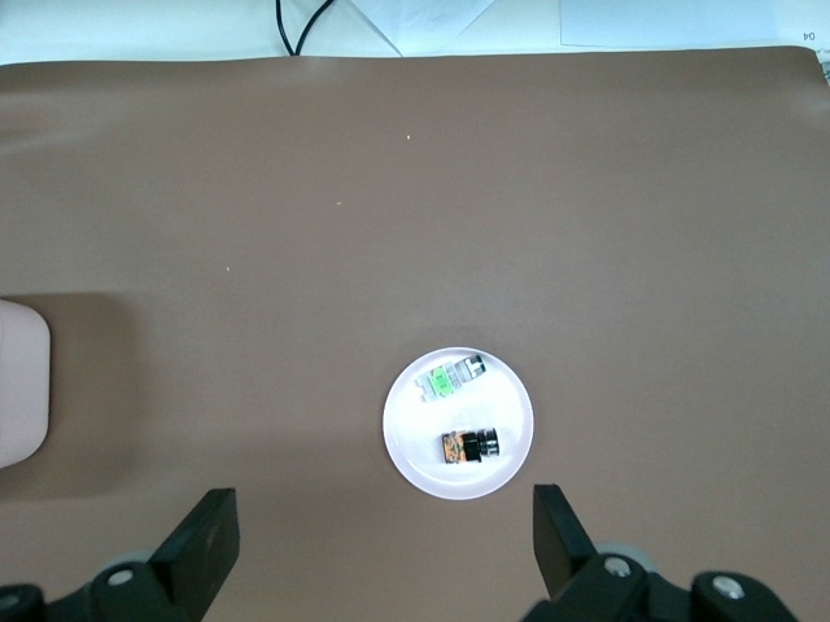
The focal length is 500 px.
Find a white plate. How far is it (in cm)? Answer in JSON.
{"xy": [416, 447], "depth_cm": 62.8}
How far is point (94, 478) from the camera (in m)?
0.623
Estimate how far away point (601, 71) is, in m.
0.681
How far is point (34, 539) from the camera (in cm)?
61.6
